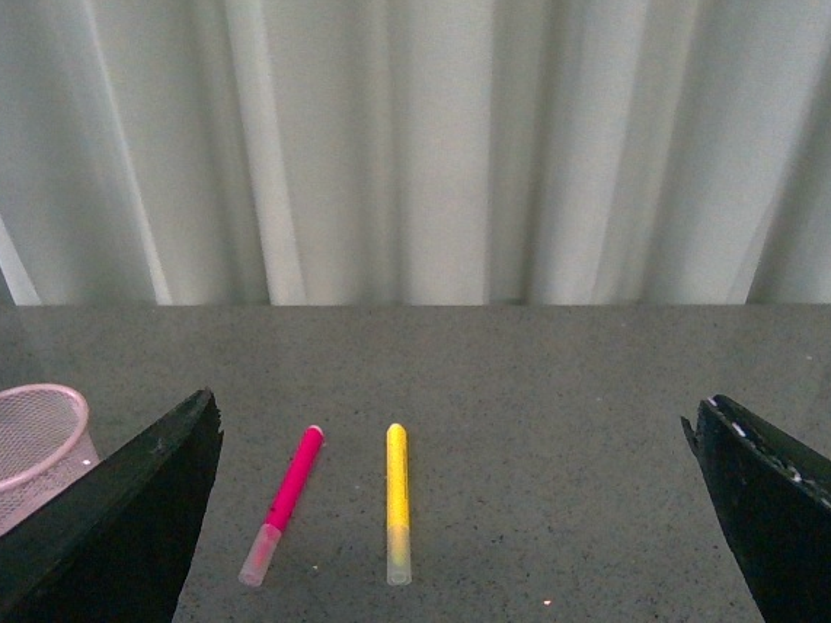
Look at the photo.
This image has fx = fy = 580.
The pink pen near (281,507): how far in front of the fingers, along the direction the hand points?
roughly 7.5 in
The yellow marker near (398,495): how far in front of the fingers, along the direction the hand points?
roughly 7.8 in
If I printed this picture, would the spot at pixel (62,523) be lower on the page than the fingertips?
yes
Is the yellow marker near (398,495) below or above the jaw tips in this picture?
below
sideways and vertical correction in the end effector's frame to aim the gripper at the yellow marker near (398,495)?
0.4 in to the left, then 10.3 in down
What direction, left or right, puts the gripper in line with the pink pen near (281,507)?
left
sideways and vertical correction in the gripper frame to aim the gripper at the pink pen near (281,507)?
3.6 in to the left, then 10.5 in down
